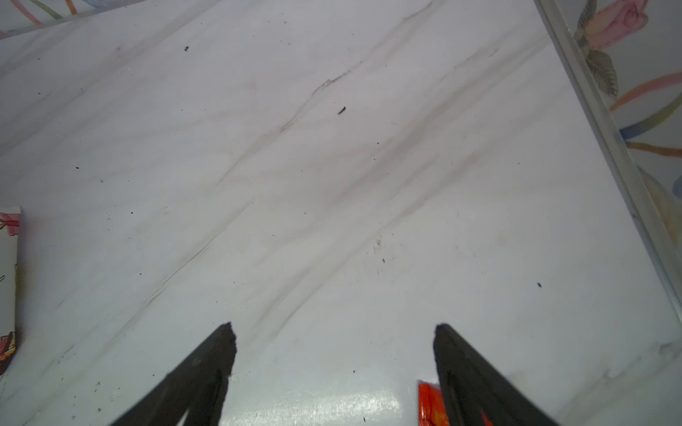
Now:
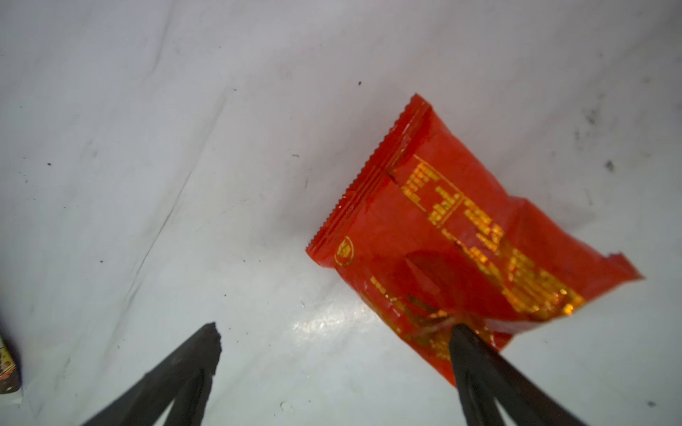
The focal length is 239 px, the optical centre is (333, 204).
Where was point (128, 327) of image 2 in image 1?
[140, 320]
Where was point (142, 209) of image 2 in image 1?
[183, 246]
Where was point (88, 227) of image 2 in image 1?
[141, 252]
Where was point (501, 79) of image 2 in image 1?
[354, 223]
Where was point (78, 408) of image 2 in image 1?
[56, 392]
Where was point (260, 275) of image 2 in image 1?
[241, 291]
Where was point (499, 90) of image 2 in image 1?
[353, 226]
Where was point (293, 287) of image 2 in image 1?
[258, 299]
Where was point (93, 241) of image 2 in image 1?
[140, 260]
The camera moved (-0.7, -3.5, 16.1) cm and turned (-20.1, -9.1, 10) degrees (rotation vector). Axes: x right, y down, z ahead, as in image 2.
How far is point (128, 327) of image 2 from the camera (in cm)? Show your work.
Same point in image 1: (140, 320)
Lens distortion: small, but non-square pixels can throw off triangulation
Depth ~ 17.5 cm
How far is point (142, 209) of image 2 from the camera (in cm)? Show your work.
Same point in image 1: (183, 246)
Lens distortion: small
Without the rotation = (183, 246) rotated by (20.1, 9.1, -10) degrees = (235, 182)
Shift in x = 235 - 142 = 93 px
Pixels from centre = 235 - 333 = -98 px
Depth = (focal length * move right - pixels from centre * move ahead) / shift = (239 * (-0.7) - (-98) * 16.1) / 93 = (-167.3 - (-1577.8)) / 93 = 1410.5 / 93 = 15.2 cm
